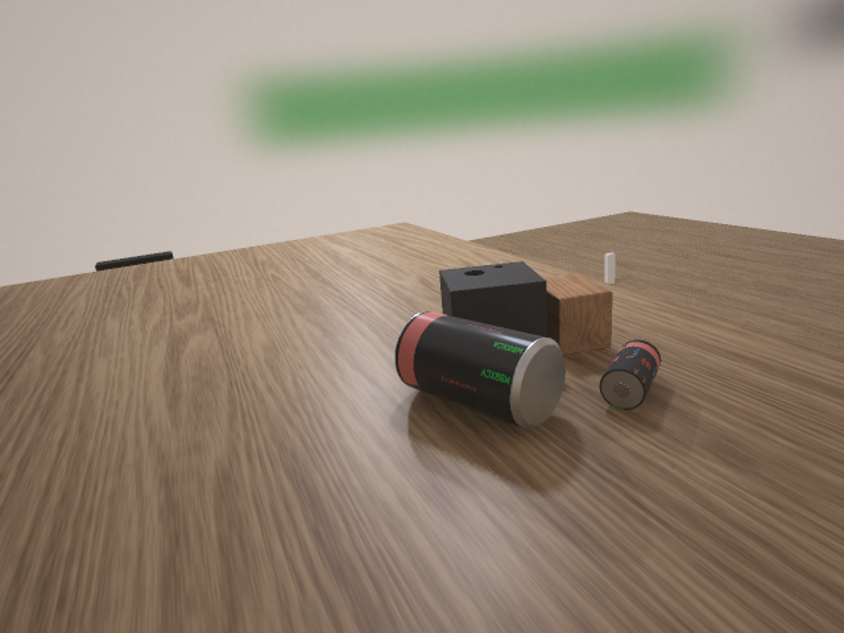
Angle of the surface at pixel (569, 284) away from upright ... 90°
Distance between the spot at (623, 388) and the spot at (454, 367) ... 12.4 cm
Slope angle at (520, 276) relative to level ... 0°
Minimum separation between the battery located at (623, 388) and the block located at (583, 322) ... 5.1 cm
